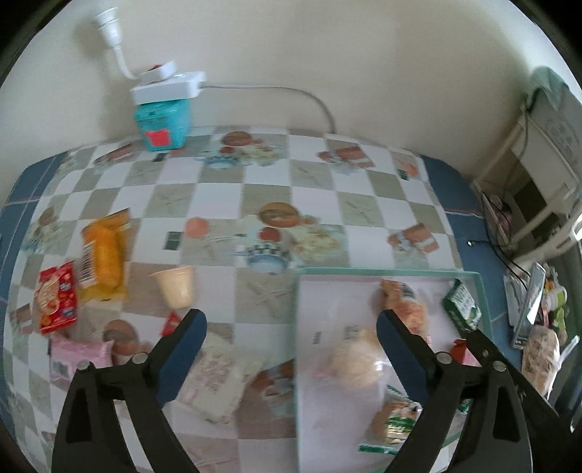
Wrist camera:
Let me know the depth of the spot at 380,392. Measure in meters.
0.191
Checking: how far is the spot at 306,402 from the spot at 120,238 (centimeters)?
27.9
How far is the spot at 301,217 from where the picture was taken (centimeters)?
28.1
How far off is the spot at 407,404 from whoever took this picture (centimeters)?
16.6
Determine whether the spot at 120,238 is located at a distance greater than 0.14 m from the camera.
Yes
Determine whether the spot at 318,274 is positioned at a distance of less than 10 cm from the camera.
No
